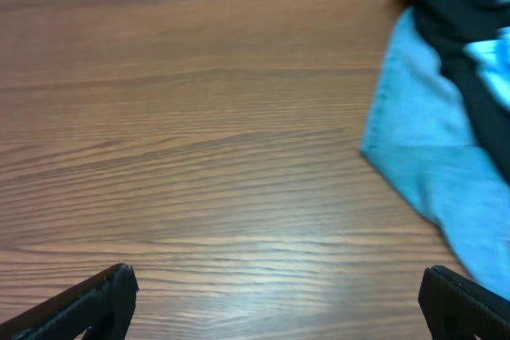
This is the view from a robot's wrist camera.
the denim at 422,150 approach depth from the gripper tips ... 22.9 cm
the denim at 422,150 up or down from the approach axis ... down
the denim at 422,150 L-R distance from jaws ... right by 15.1 cm
